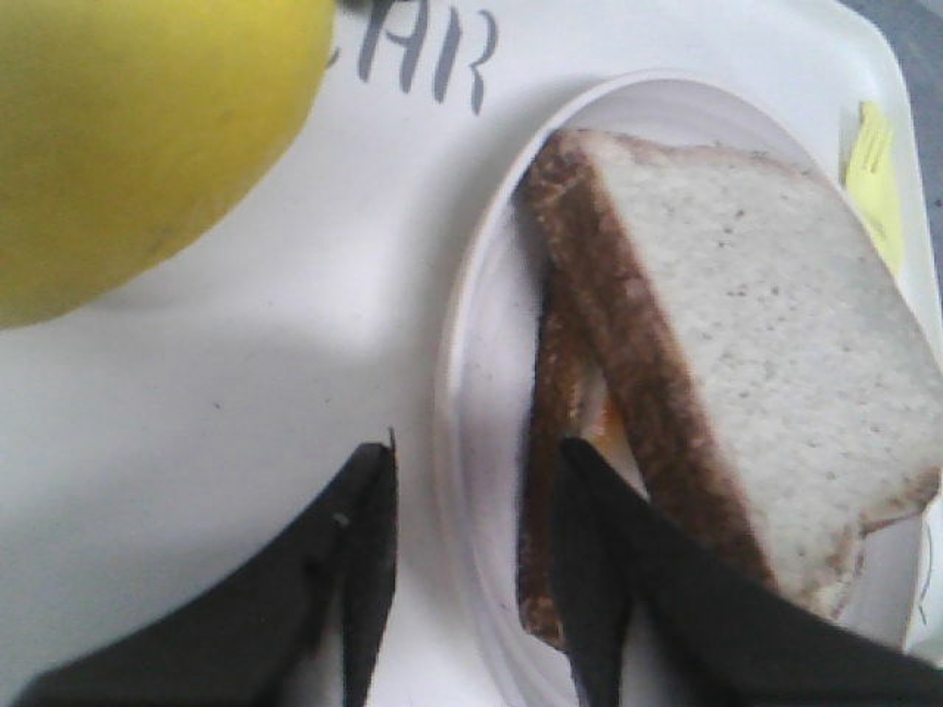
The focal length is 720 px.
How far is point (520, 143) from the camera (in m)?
0.209
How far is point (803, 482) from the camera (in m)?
0.158
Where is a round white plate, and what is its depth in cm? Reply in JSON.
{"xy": [669, 106], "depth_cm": 21.9}
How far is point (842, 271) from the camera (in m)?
0.211
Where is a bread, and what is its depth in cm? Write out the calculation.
Position in the image: (758, 345)
Opposite edges: (674, 147), (854, 575)
Size in the image = sqrt((854 - 674)^2 + (575 - 147)^2) = 464 px
Real size: about 10.6 cm
Distance from the camera = focal length * real size / size in the image = 720 * 10.6 / 464 = 16.4 cm
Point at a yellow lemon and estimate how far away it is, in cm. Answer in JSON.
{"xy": [149, 109], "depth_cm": 9.3}
